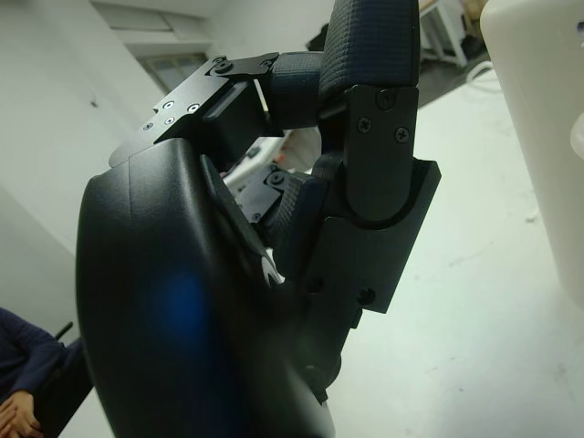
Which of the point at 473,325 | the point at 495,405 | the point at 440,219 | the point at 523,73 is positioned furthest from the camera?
the point at 440,219

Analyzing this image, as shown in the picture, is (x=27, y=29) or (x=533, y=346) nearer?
(x=533, y=346)

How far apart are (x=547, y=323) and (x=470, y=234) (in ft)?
0.296

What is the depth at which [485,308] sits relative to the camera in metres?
0.170

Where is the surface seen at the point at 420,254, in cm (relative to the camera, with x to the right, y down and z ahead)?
(12.0, 3.7, 24.0)

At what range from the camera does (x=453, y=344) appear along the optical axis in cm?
16.7

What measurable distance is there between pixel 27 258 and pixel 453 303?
1.865 meters

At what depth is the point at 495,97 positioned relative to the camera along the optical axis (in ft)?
1.219

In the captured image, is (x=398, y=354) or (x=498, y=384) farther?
(x=398, y=354)

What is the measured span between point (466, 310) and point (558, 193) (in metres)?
0.103

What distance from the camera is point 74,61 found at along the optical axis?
6.140 ft

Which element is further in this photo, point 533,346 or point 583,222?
point 533,346

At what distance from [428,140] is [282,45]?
140.77 inches

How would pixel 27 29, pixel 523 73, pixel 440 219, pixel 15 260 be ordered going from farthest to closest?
pixel 27 29
pixel 15 260
pixel 440 219
pixel 523 73

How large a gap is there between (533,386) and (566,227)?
0.259ft

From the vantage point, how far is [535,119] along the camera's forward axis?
0.311 feet

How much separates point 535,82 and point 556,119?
14 millimetres

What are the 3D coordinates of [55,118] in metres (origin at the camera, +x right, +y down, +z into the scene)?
(-1.418, -0.579, 1.652)

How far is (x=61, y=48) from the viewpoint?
1818 millimetres

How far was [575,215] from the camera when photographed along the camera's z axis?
10.4 centimetres

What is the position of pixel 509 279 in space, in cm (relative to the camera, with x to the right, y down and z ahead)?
(14.6, 4.4, 17.5)

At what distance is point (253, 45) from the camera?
3.512m

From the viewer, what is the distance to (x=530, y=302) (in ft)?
0.513
